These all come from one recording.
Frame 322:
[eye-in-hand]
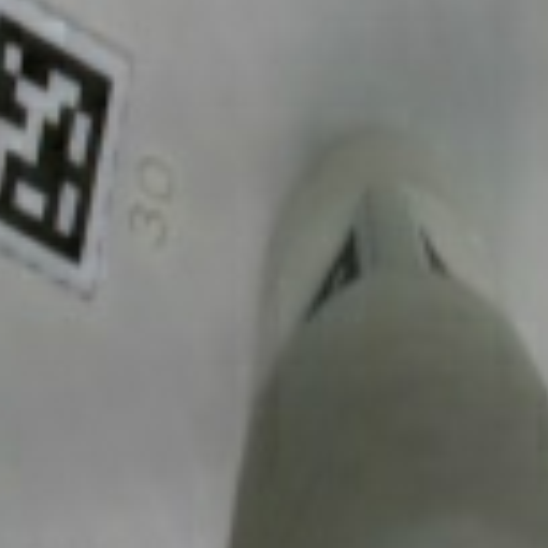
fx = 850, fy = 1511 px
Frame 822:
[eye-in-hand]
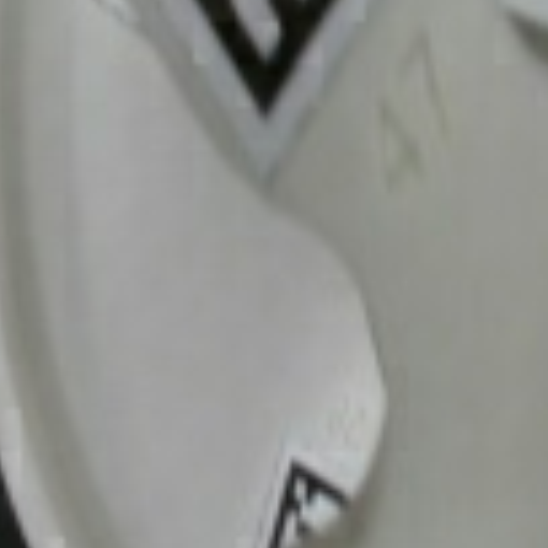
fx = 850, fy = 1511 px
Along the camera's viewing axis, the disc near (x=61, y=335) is eight inches out.
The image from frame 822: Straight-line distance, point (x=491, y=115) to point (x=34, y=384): five inches.
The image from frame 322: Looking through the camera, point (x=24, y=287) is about six inches away.
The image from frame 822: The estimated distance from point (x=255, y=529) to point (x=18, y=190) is three inches.
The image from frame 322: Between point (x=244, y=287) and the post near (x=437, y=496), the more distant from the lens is point (x=244, y=287).
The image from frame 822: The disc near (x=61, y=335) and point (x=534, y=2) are five inches apart.
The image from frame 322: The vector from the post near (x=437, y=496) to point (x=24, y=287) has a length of four inches.
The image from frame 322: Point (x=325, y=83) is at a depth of six inches.
